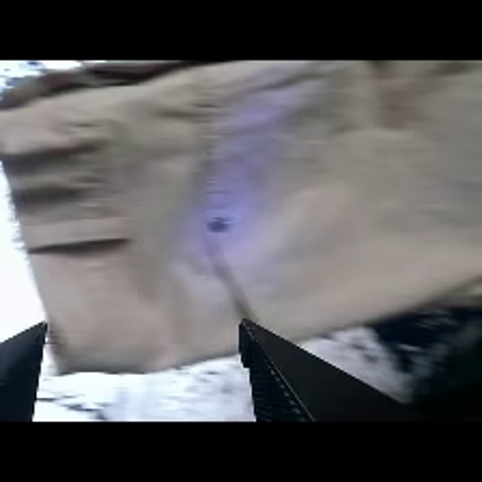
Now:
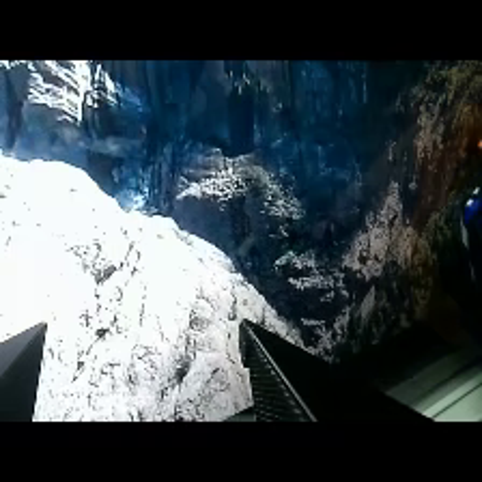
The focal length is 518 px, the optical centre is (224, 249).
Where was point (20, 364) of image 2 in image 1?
on the gripper
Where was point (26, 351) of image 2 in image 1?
on the gripper
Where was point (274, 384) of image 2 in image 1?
on the gripper
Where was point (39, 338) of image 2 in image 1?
on the gripper
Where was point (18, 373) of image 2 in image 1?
on the gripper
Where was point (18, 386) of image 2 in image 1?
on the gripper
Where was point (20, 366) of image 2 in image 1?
on the gripper
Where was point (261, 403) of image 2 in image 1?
on the gripper
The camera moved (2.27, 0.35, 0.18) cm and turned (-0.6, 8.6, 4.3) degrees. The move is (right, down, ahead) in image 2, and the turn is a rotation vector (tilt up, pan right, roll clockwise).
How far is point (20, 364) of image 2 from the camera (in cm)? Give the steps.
Match in image 1: it moves with the camera, so can't triangulate
Depth ≈ 13.2 cm
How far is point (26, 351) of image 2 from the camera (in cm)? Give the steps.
Match in image 1: it moves with the camera, so can't triangulate
Depth ≈ 13.7 cm
